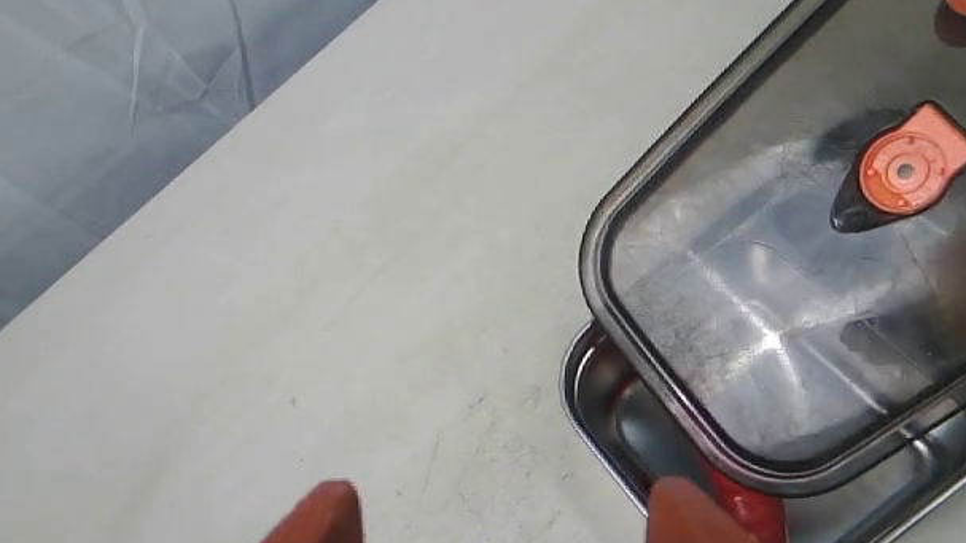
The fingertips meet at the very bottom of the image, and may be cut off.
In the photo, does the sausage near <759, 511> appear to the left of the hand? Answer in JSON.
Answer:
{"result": false}
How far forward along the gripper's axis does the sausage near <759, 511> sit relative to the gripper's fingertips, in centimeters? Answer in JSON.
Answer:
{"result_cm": 19.5}
